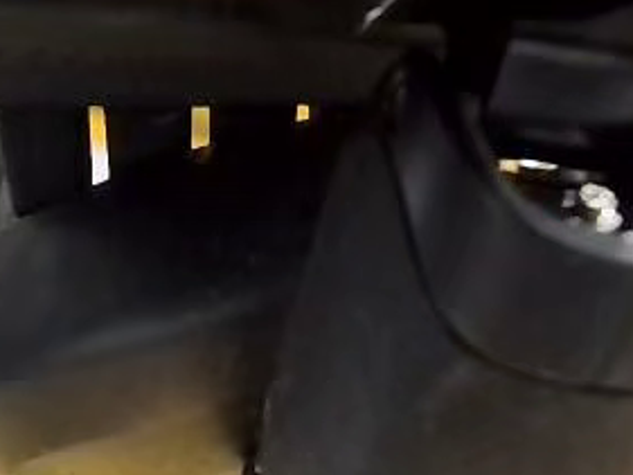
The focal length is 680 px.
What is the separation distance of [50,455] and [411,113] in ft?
0.239

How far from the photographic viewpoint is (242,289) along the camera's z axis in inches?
3.25

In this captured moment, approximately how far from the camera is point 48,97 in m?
0.071

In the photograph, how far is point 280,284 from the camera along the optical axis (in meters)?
0.082

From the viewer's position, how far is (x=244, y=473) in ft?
0.328

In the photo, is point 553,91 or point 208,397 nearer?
point 553,91

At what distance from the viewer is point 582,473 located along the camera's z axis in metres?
0.071

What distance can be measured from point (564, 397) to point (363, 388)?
19 mm

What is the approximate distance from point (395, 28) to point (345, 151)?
0.014 metres

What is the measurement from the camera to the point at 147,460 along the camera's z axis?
0.098m

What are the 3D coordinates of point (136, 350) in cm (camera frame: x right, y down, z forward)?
(-2.3, 1.5, 8.5)

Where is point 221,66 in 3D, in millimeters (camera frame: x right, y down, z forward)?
(-9, -17, 66)

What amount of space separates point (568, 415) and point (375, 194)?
27 mm

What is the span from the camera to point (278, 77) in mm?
68

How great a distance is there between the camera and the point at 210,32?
0.201 ft

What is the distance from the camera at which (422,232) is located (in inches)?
2.58

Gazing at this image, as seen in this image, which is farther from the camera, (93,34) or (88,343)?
(88,343)

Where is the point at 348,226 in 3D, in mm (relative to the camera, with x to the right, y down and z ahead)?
(3, -1, 71)

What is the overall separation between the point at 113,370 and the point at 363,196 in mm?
42

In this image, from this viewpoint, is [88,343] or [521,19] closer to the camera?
[521,19]

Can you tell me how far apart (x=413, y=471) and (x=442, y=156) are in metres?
0.033
